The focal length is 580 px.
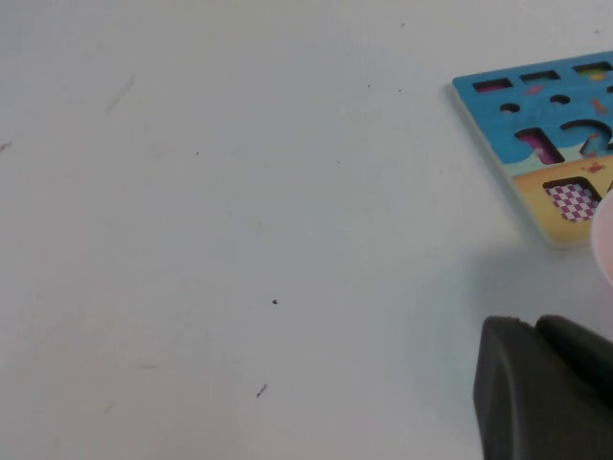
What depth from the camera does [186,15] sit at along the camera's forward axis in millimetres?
574

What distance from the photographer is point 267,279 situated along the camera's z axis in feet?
0.961

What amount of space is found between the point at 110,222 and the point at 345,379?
178 mm

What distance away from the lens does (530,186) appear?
315mm

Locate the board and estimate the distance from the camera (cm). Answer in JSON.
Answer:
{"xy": [536, 115], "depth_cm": 36.5}

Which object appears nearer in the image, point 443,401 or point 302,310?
point 443,401

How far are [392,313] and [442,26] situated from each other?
0.312 metres

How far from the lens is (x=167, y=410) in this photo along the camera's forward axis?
243mm

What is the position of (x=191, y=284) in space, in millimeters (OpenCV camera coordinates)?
(-60, 25, 296)

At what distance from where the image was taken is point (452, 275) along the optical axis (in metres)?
0.279

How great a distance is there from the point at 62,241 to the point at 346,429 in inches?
7.95

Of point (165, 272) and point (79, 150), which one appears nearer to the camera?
point (165, 272)

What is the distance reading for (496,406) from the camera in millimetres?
105

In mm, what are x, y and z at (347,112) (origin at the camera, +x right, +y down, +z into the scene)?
(27, -86, 404)

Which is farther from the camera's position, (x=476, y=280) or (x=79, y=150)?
(x=79, y=150)

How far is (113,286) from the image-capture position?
0.993 feet

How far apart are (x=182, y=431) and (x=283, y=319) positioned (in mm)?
67

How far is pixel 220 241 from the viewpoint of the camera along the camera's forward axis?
0.319 m
